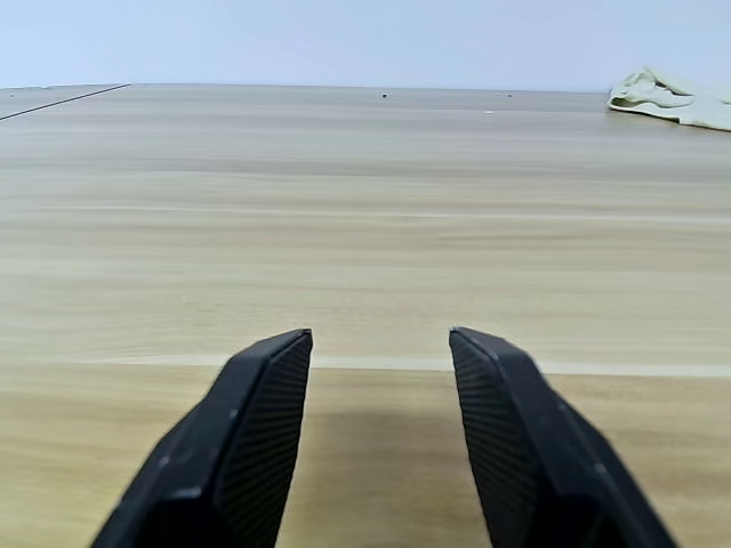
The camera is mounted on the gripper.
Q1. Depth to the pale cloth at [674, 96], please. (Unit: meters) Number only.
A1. 0.492

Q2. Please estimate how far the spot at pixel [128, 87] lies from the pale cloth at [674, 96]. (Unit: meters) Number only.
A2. 0.830

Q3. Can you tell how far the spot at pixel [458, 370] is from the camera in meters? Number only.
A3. 0.085

